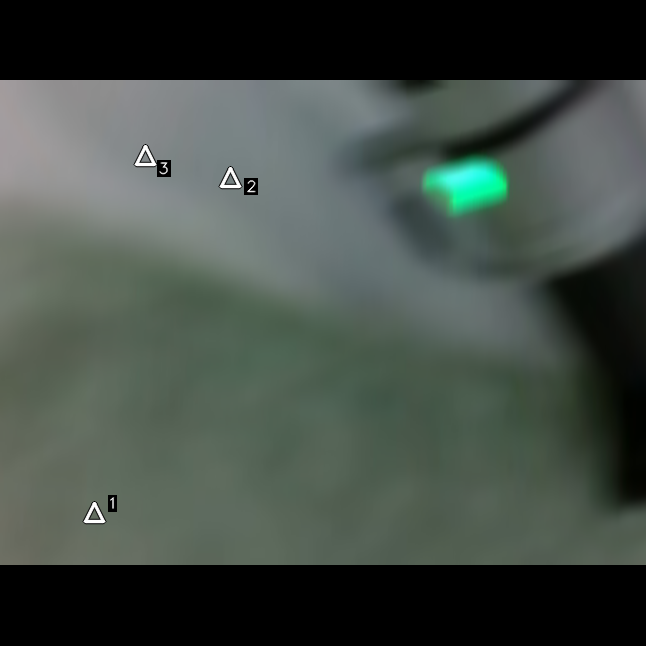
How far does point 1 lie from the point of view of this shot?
27.5 cm

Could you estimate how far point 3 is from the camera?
31.0 cm

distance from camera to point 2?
31.9 cm

